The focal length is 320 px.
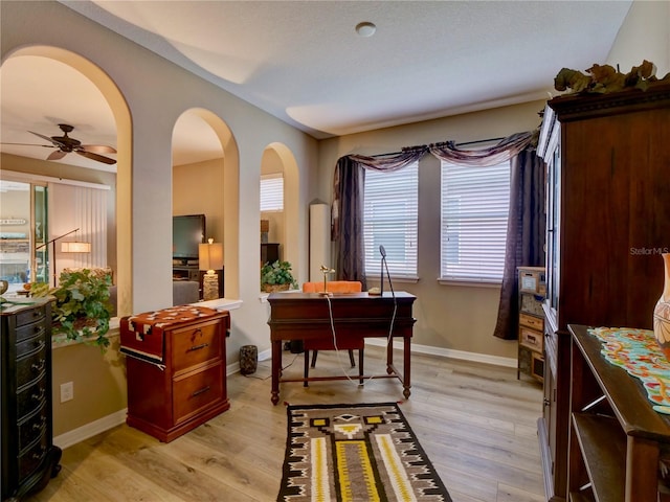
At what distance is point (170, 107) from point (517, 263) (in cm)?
350

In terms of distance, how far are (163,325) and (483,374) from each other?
9.53 feet

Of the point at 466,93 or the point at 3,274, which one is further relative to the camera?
the point at 3,274

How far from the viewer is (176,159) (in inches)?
229

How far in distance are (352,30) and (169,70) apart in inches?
59.3

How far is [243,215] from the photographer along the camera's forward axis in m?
3.31

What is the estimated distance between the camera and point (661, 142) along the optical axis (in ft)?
3.98

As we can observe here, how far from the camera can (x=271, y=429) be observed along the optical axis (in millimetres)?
2234

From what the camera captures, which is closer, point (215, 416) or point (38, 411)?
point (38, 411)

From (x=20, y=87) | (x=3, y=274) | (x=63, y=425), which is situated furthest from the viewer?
(x=3, y=274)

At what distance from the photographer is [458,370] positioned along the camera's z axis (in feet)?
10.8

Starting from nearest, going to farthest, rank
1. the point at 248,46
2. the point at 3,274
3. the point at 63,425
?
the point at 63,425
the point at 248,46
the point at 3,274

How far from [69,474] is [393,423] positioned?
1.95m

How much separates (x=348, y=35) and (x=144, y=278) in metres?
2.33

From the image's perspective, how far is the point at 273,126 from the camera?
3.74 metres

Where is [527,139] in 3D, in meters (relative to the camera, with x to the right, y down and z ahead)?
(1.91, -1.11, 3.20)

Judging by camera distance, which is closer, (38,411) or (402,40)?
(38,411)

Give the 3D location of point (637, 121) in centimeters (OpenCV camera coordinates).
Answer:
(117, -50, 125)

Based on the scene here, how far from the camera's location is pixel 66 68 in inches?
111

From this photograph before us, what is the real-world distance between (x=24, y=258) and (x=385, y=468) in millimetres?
6684

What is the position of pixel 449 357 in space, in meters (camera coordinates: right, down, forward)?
(1.31, 1.21, 3.68)

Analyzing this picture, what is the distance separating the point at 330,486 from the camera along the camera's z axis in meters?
1.67

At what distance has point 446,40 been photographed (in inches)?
93.0
